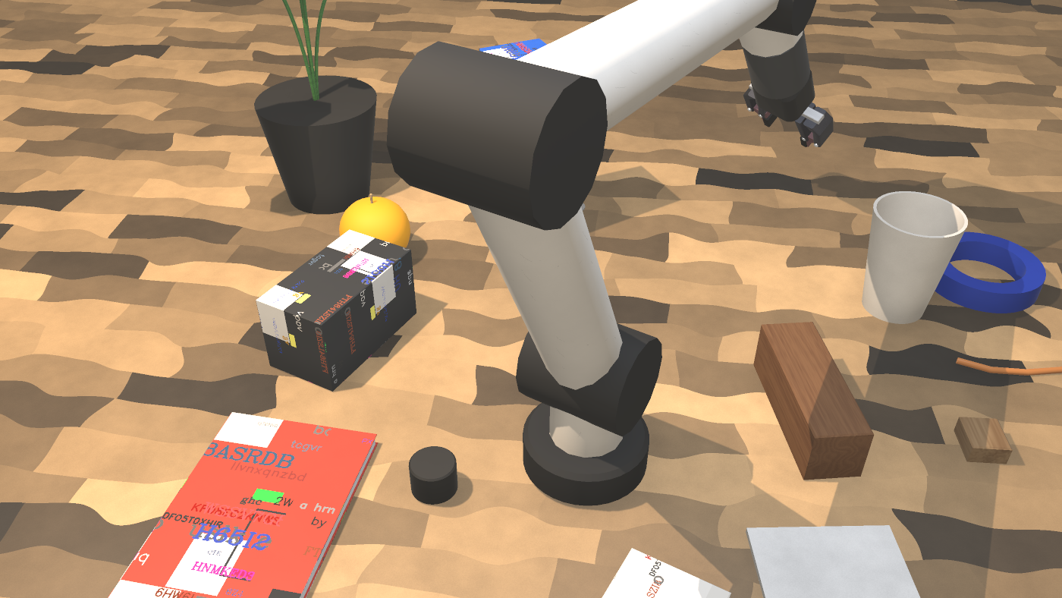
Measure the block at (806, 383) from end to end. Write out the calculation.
Actual size ≈ 14.7 cm
Opposite edges: (780, 323), (847, 476)
Size in pixels = sqrt((847 - 780)^2 + (476 - 323)^2) = 167 px
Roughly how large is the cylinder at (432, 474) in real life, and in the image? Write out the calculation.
Actual size ≈ 4.4 cm
Opposite edges: (431, 446), (435, 504)
Size in pixels = sqrt((435 - 431)^2 + (504 - 446)^2) = 58 px
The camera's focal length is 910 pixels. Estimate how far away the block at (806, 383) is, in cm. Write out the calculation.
Distance = focal length * actual size / size in pixels = 910 * 14.7 / 167 = 80.1 cm
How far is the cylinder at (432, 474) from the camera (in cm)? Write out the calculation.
Distance = focal length * actual size / size in pixels = 910 * 4.4 / 58 = 69.0 cm
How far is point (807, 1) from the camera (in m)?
0.76
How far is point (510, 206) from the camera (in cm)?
43.4
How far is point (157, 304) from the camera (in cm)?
91.1
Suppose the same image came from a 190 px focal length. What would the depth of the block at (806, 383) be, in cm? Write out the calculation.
Distance = focal length * actual size / size in pixels = 190 * 14.7 / 167 = 16.7 cm
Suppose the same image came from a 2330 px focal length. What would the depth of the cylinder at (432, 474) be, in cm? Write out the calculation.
Distance = focal length * actual size / size in pixels = 2330 * 4.4 / 58 = 176.8 cm
